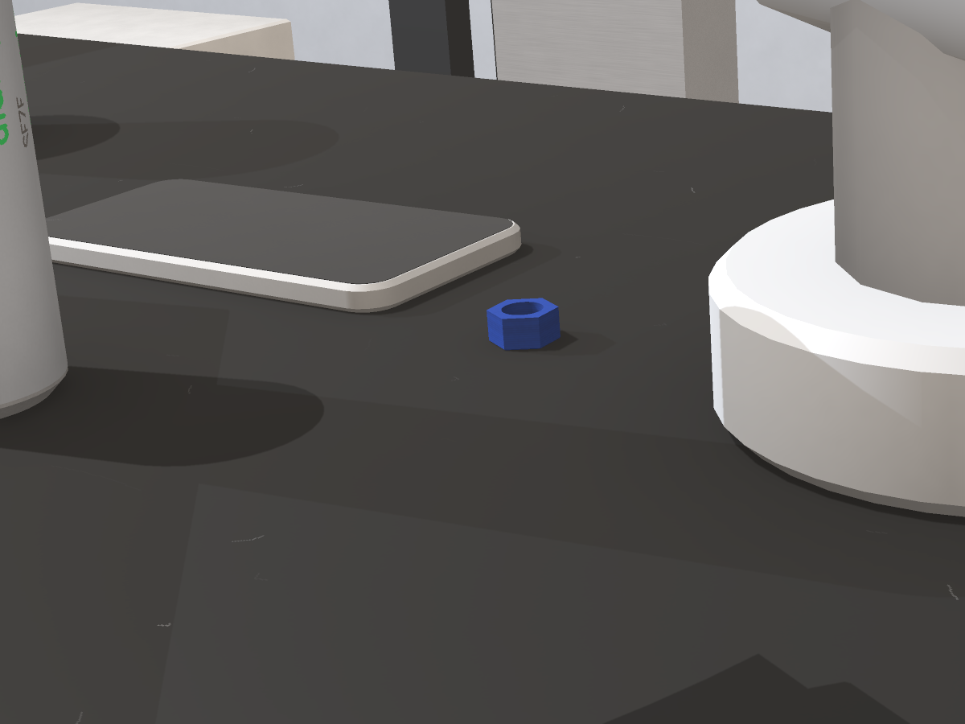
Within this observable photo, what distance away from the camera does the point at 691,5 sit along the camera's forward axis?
1.618 m

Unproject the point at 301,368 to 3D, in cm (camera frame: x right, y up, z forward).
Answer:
(-4.6, -0.2, 50.9)

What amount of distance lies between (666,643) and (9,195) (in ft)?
0.690

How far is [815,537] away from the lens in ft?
1.277

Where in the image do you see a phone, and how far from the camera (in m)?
(279, 243), 0.593 m

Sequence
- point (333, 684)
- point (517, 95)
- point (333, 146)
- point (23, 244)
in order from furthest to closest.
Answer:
point (517, 95), point (333, 146), point (23, 244), point (333, 684)

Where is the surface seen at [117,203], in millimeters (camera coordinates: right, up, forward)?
(-119, 52, 654)

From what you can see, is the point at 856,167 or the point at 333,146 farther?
the point at 333,146

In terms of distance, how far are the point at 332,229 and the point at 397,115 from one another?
0.197 meters

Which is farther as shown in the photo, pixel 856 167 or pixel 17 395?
pixel 17 395

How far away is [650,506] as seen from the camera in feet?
1.344

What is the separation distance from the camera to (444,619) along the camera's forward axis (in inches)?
14.51

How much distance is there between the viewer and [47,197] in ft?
2.315

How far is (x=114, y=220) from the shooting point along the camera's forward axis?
63.3 centimetres

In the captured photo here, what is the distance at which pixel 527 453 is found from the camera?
442 mm

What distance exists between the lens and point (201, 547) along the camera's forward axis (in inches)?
16.05

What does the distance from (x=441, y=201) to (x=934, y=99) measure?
0.282 m

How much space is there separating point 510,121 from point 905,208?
1.216 ft
